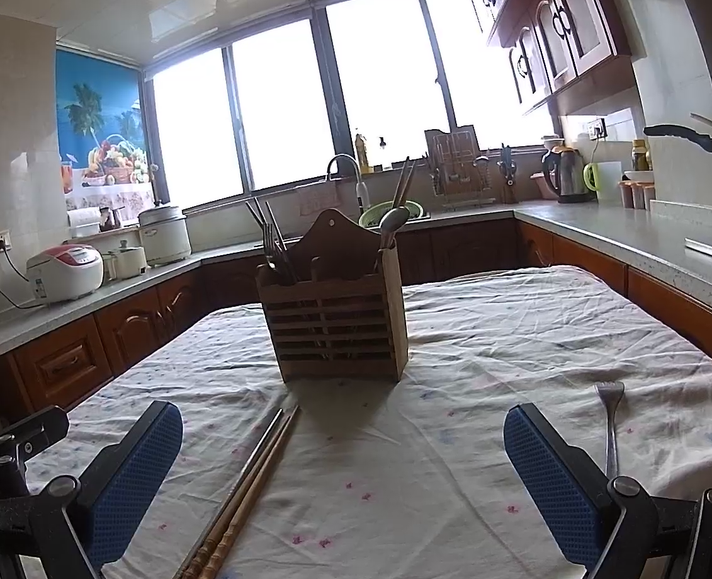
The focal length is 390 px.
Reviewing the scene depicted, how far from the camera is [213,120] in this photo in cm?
233.0

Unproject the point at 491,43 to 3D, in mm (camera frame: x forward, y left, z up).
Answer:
(1706, -750, 1327)

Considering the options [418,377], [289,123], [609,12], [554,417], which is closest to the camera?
[554,417]

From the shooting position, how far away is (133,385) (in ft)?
1.576

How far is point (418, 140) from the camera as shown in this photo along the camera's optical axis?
7.060 ft

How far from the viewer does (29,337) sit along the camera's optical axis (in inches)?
31.66

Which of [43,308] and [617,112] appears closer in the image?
[43,308]

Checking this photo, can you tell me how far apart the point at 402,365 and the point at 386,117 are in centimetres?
206.4

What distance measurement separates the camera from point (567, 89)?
1.216 metres

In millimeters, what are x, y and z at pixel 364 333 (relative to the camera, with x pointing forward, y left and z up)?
(400, -9, -46)

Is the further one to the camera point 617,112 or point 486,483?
point 617,112

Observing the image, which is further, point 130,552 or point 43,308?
point 43,308

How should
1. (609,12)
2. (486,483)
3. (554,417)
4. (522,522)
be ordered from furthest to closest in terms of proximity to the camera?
(609,12)
(554,417)
(486,483)
(522,522)

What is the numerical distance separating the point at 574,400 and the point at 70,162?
2.362m

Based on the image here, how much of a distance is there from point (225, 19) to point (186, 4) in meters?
0.400

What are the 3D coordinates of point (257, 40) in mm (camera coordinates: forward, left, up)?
(2154, 646, 1677)

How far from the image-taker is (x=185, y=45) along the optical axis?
2159 millimetres

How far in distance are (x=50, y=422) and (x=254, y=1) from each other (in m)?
2.572

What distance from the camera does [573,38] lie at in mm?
954

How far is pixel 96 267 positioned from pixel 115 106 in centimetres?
145.1

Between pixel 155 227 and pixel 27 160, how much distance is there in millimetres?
782

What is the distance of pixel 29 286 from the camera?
122.5cm

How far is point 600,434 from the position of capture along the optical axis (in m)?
0.237
